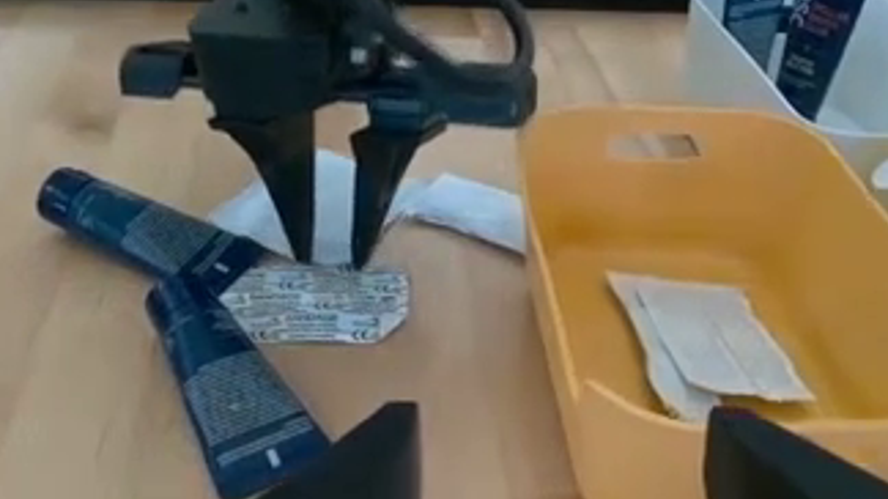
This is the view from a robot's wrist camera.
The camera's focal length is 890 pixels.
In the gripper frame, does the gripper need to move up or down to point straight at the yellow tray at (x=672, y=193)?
Move the gripper down.
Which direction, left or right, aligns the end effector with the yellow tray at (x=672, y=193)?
Should be right.
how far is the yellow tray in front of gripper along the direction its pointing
The yellow tray is 333 mm ahead.
